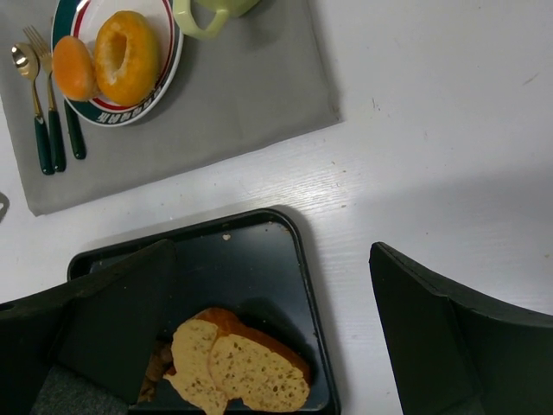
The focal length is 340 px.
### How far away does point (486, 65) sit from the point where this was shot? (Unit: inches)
It's roughly 11.1 inches from the lens.

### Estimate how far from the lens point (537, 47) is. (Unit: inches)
About 10.5 inches.

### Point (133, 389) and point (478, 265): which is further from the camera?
Looks like point (478, 265).

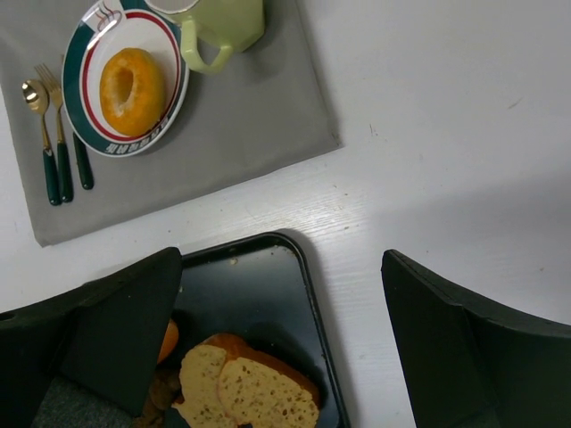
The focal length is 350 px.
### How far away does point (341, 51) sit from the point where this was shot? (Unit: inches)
It's roughly 13.9 inches from the lens.

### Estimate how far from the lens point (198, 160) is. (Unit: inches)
About 15.9 inches.

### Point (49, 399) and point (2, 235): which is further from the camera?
Looks like point (2, 235).

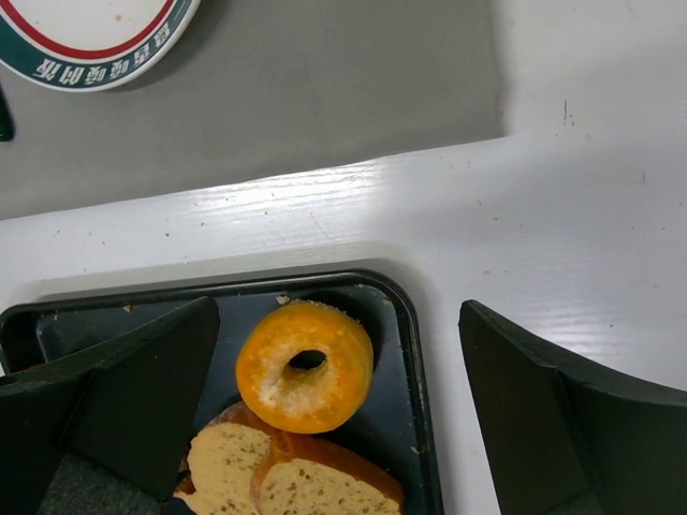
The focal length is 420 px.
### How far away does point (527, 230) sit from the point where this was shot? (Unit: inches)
It's roughly 9.8 inches from the lens.

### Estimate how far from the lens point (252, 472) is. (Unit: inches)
About 12.2 inches.

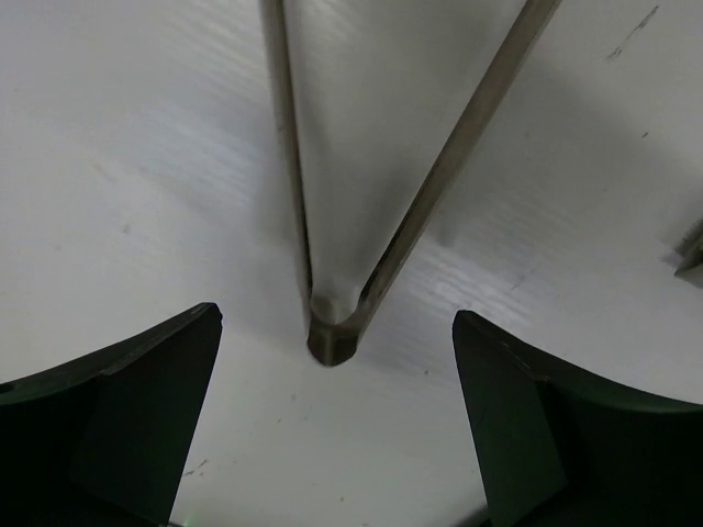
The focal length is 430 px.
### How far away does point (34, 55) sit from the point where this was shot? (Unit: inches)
It's roughly 5.4 inches from the lens.

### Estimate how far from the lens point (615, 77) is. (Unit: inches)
About 5.0 inches.

